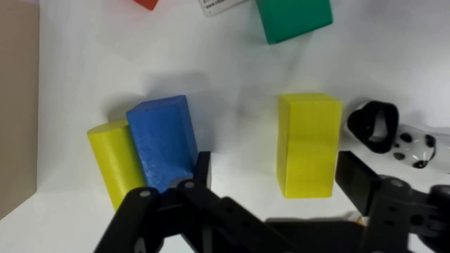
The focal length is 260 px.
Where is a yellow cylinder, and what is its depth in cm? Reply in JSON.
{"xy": [115, 155], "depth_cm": 14.8}
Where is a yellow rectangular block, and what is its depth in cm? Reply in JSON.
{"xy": [313, 147], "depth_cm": 13.9}
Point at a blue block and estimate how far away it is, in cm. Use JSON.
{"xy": [158, 143], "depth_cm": 14.3}
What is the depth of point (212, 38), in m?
0.156
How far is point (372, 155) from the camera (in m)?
0.179
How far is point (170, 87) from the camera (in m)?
0.166
